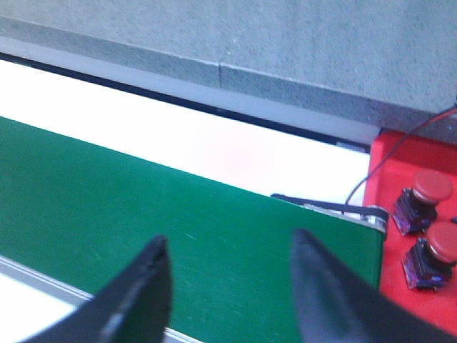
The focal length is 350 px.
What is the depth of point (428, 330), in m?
0.062
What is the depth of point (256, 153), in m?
0.487
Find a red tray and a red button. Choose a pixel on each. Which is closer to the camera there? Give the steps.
Red tray: at (419, 153), depth ≈ 44.8 cm
Red button: at (441, 234), depth ≈ 31.6 cm
Depths: 31.6 < 44.8
Closer: red button
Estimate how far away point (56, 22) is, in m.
0.537
